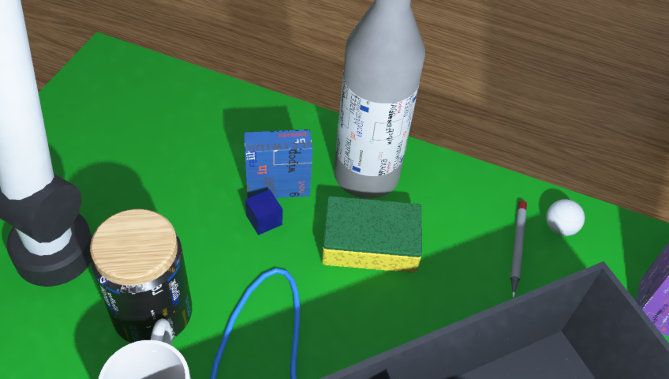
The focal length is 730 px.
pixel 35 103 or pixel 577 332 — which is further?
pixel 577 332

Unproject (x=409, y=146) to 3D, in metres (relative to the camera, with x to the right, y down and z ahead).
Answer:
(0.089, -0.051, 0.869)

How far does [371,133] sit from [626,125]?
1.53 metres

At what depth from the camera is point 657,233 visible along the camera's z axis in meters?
0.81

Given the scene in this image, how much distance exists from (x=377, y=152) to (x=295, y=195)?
0.367ft

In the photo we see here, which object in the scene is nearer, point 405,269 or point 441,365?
point 441,365

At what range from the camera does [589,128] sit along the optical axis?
2.03 metres

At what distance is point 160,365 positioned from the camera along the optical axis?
0.63 metres

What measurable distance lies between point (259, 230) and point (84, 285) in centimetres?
18.3

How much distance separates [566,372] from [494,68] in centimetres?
157.4

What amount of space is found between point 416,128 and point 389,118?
1.29m

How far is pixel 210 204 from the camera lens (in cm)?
79.9

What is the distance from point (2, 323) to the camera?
69.7 cm

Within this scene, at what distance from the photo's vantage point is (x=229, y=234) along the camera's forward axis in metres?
0.78

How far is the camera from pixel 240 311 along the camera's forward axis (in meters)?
0.72

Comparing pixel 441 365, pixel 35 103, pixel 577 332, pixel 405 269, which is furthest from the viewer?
pixel 405 269

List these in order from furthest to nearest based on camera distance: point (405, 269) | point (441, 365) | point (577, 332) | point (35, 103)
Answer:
point (405, 269)
point (577, 332)
point (441, 365)
point (35, 103)

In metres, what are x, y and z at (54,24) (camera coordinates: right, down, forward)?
(-0.826, -0.488, 2.160)

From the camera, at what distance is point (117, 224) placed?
62.5cm

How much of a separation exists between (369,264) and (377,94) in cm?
17.7

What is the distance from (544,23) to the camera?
230.4 centimetres

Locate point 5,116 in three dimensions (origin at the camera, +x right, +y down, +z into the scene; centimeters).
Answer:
(-25.9, -5.7, 57.5)

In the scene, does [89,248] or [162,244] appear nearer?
[162,244]
